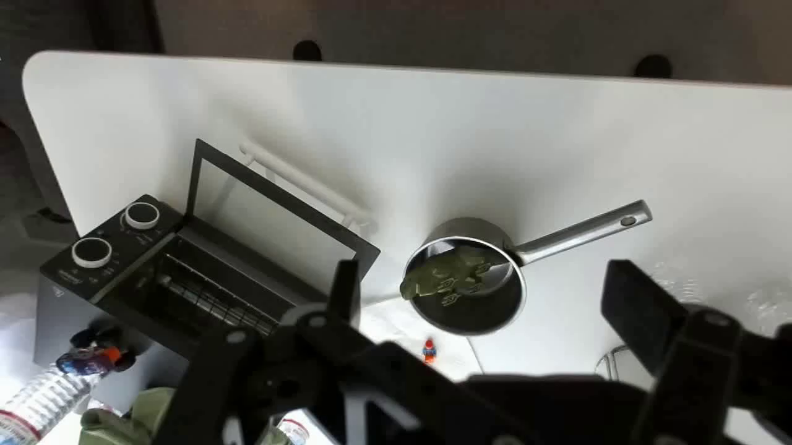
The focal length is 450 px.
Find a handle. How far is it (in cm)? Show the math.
Pixel: (631, 215)
Opposite edges: (517, 257), (648, 209)
Span in the image = √((648 − 517)² + (257 − 209)²) = 140 px
True span ≈ 14.8 cm
Distance from the camera = focal length × true span / span in the image = 450 × 14.8 / 140 = 47.6 cm
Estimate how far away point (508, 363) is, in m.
0.717
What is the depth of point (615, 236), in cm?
57.0
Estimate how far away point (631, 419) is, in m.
0.085
